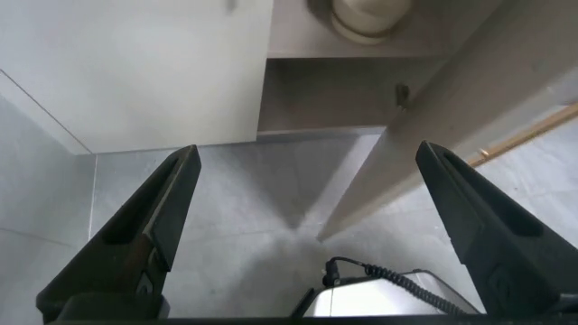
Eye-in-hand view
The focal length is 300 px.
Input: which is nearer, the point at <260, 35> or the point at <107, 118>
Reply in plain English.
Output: That's the point at <260, 35>.
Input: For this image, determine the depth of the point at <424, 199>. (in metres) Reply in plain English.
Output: The camera is 0.908 metres from the point at <424, 199>.
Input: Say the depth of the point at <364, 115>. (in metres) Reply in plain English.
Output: It's roughly 0.817 metres from the lens.
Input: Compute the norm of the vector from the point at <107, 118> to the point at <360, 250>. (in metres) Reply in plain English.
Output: Around 0.692 metres, point to point.
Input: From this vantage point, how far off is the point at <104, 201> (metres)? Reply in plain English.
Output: Estimated at 0.731 metres.
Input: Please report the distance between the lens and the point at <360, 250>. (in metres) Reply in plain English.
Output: About 0.811 metres.
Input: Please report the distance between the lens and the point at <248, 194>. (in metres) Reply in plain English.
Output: About 0.818 metres from the camera.
